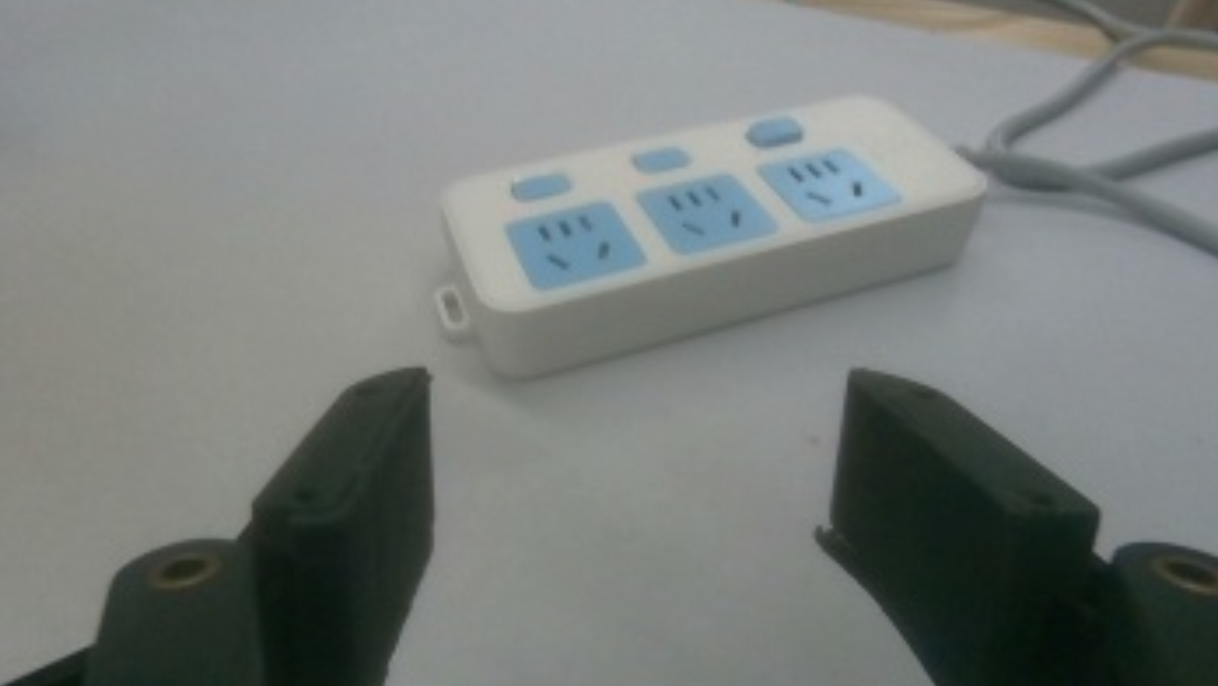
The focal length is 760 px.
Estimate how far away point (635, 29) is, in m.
0.391
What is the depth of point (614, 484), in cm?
20.0
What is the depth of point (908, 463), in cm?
8.3
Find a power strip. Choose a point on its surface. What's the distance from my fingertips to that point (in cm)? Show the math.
Where the fingertips would meet: pixel (626, 415), depth ≈ 11.2 cm
Power strip: pixel (712, 229), depth ≈ 22.5 cm
Ahead = object depth - fingertip depth = 22.5 - 11.2 = 11.3 cm
Right of the fingertips ≈ 3.4 cm
Down from the fingertips ≈ -4.8 cm
Straight-line distance = sqrt(ahead^2 + right^2 + down^2) = sqrt(11.3^2 + 3.4^2 + (-4.8)^2) = 12.7 cm
